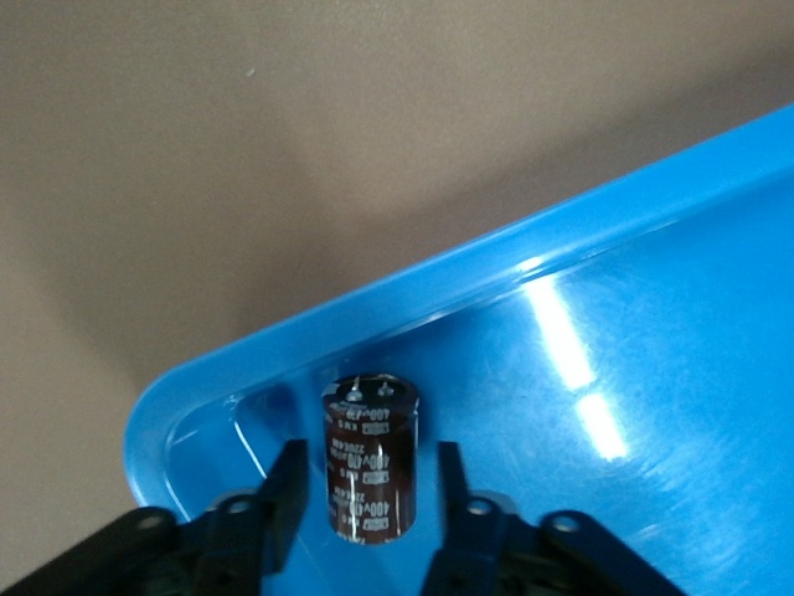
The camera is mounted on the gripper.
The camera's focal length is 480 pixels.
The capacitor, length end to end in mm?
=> 50 millimeters
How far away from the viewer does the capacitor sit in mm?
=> 135 millimeters
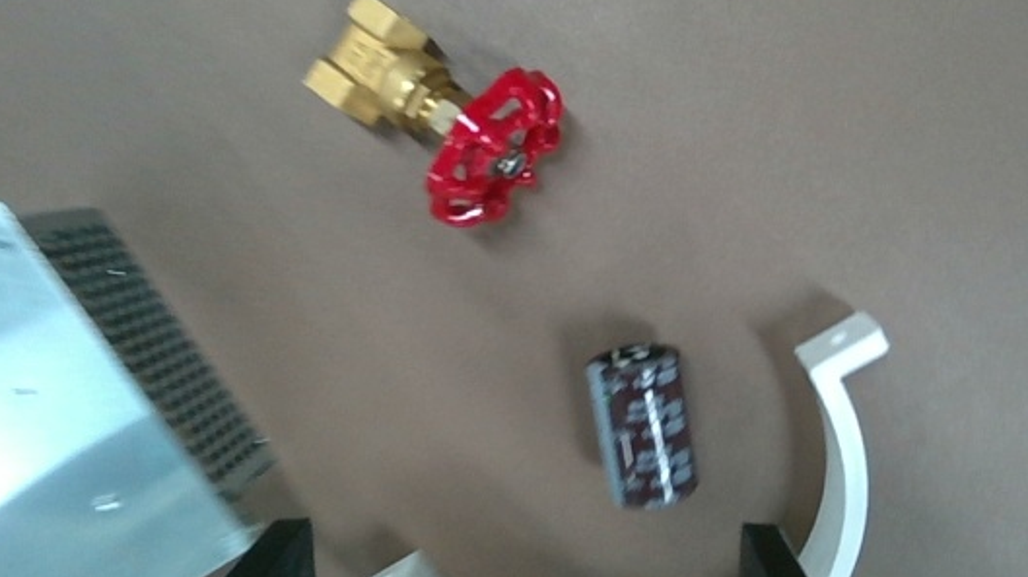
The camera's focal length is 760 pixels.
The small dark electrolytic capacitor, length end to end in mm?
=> 53 millimeters
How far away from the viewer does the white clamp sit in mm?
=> 240 millimeters
